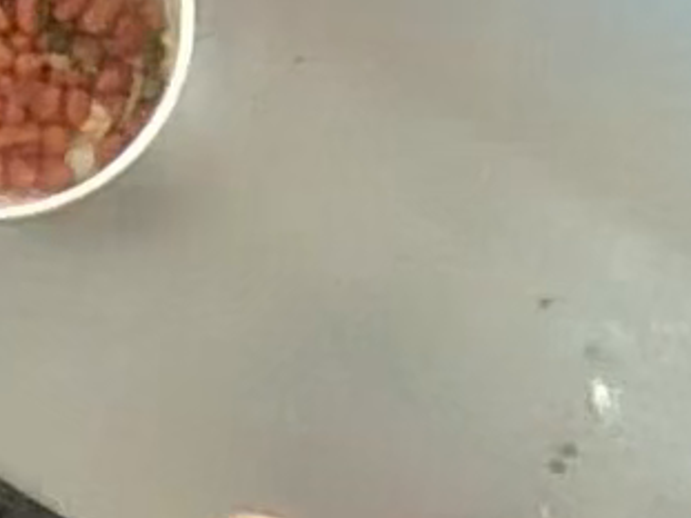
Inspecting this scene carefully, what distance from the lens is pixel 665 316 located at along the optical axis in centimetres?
52.9

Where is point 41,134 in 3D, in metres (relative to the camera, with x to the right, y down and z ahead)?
(-0.108, -0.044, 0.512)

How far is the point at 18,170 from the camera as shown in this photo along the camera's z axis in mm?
511

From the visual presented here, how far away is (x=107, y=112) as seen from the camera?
1.674 feet

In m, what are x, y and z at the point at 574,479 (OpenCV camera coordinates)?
(0.079, 0.077, 0.531)

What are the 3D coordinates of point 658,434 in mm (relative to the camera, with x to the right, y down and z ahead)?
(107, 61, 528)

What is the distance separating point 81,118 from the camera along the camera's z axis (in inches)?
20.14

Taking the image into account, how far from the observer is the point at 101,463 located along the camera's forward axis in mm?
554

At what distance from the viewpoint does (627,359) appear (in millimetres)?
528

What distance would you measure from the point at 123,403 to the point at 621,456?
0.183 metres

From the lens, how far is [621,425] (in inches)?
20.78

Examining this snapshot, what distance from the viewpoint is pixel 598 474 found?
1.744 feet

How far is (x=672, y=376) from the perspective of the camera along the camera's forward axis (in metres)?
0.527
